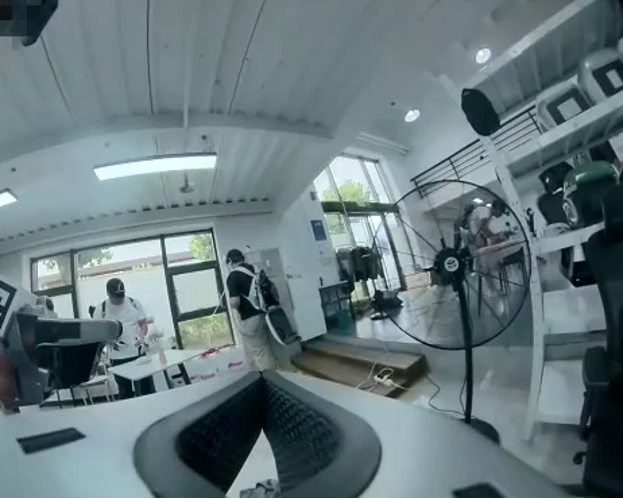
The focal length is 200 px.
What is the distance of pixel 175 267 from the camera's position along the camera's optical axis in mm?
3049

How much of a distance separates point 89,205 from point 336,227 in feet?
16.937

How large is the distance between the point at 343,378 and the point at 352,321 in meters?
1.803

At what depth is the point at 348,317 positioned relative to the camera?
11.901ft

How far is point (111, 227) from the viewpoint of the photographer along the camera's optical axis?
2326 millimetres

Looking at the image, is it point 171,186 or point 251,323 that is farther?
point 171,186

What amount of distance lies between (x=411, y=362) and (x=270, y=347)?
151.7 cm

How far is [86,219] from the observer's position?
208.6 cm

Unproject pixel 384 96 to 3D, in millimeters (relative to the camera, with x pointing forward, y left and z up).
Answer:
(1882, -811, 1545)

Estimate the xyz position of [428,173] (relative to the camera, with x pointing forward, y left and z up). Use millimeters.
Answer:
(7160, -4304, 2748)

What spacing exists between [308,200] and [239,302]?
3.164 meters

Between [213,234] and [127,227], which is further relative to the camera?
[213,234]

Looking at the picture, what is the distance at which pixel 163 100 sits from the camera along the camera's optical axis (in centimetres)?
127.8

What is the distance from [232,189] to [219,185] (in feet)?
0.931

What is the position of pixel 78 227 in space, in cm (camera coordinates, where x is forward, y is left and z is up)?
(198.8, 372.0, 49.2)

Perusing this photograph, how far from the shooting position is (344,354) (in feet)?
7.955

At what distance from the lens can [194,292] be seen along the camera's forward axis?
313.7 cm

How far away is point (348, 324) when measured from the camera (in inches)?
140.14

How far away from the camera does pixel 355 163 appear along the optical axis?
6741 millimetres

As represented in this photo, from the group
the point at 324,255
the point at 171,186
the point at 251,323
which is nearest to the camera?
the point at 251,323

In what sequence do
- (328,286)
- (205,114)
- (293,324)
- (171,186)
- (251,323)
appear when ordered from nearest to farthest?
(205,114) < (251,323) < (171,186) < (293,324) < (328,286)

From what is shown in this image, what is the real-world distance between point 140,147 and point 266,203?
252.0 centimetres

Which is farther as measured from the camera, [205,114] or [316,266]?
[316,266]
